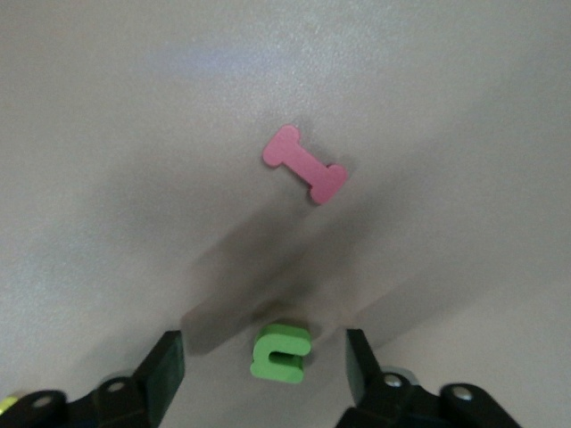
The correct sideways move for the gripper to avoid the pink letter @ (x=303, y=164) is to the left.
In camera directions, the green letter @ (x=281, y=354) must be moved to the pink letter @ (x=303, y=164) by 0.009 m to the right, 0.083 m up and 0.027 m back.
